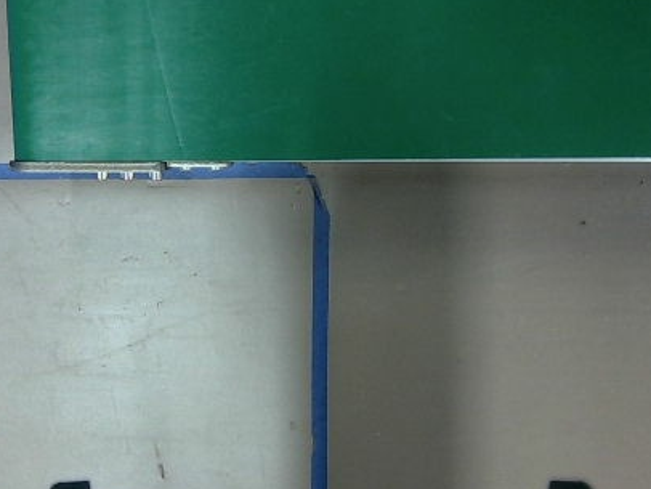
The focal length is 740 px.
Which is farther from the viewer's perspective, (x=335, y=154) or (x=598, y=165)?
(x=598, y=165)

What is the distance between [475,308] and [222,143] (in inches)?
7.76

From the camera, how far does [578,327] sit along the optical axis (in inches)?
18.83

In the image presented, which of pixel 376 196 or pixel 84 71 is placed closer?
pixel 84 71

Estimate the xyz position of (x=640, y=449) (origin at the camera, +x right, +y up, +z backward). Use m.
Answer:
(0.201, -0.131, -0.496)

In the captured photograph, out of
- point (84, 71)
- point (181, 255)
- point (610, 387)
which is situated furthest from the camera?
point (610, 387)

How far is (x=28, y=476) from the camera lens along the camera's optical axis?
1.537ft

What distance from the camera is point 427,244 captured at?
1.515ft

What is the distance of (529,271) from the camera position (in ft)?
1.54

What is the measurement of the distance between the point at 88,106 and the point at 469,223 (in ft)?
0.77

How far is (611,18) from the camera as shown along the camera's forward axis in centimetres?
38.0

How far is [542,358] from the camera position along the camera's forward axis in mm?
480

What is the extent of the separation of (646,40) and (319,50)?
0.536 ft

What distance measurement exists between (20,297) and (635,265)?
14.98 inches

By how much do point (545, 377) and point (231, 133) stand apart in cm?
25.7

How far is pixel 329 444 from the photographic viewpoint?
18.88 inches

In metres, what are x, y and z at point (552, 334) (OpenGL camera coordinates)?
(0.141, -0.056, -0.478)

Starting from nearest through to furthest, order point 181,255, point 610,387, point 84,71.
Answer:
1. point 84,71
2. point 181,255
3. point 610,387

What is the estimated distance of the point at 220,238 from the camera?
451 millimetres

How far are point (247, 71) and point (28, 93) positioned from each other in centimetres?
11.1

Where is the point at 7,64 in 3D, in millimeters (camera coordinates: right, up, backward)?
(-187, 106, -424)

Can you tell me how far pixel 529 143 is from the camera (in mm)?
384

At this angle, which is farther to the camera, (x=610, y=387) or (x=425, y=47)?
(x=610, y=387)
